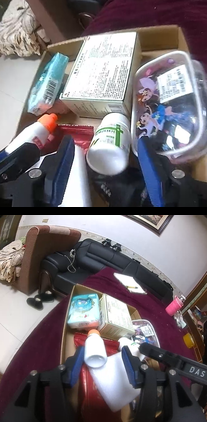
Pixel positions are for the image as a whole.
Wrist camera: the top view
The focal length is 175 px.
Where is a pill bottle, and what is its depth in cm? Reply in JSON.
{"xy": [110, 143], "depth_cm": 13.7}
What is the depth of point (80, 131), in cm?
18.1
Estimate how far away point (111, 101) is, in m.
0.16
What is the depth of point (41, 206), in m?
0.06
